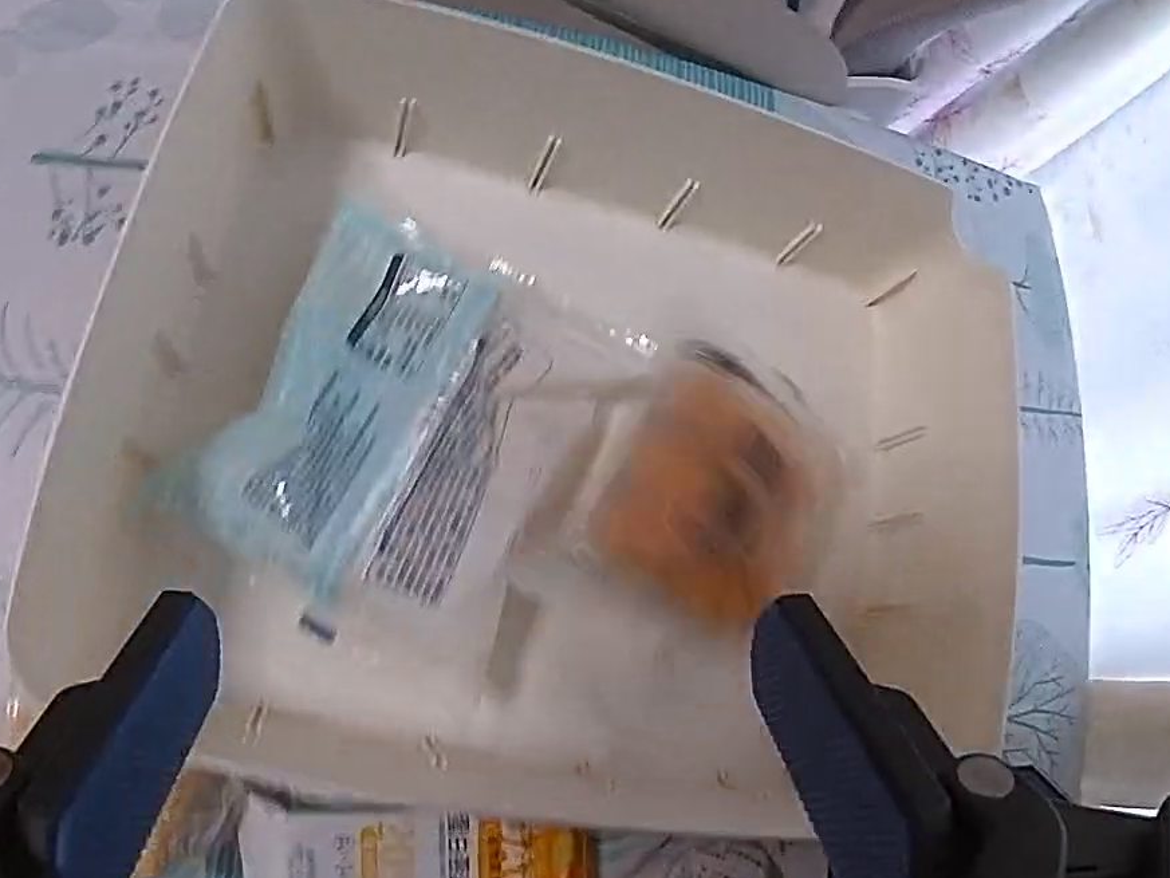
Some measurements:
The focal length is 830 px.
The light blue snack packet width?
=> 6.0 cm
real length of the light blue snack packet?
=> 12.9 cm
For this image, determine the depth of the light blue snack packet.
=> 25.8 cm
